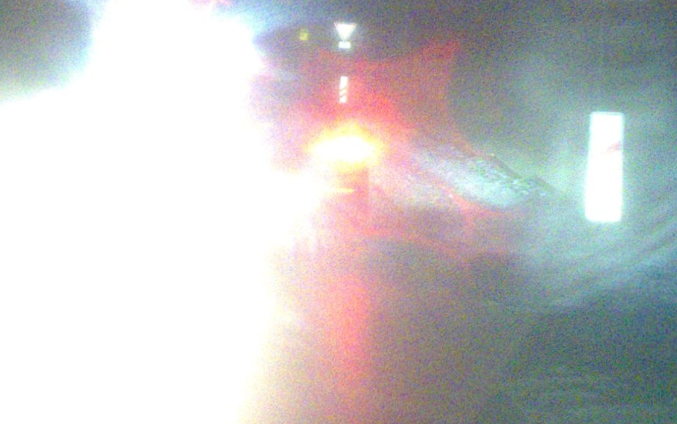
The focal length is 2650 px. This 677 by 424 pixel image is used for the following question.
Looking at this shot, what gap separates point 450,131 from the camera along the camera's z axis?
24.7 m

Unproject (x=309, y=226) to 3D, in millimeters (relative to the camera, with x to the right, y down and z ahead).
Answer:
(-274, 131, 24671)

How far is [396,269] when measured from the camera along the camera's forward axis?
80.1 feet

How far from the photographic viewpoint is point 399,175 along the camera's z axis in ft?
80.8

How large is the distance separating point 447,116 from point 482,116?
35 centimetres

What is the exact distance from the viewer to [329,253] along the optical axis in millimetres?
24674

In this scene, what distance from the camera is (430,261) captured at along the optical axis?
24.5m

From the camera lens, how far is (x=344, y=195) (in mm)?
24600

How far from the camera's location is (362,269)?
24.7m

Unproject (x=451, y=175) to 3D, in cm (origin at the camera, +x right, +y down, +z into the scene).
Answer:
(106, -34, 2472)

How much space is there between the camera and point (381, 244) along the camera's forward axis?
2476 cm

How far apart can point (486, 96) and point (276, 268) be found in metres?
2.53

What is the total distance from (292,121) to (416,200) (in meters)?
1.36

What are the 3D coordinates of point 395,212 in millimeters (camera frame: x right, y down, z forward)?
(529, 1, 24731)

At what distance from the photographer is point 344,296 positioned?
24.7 metres
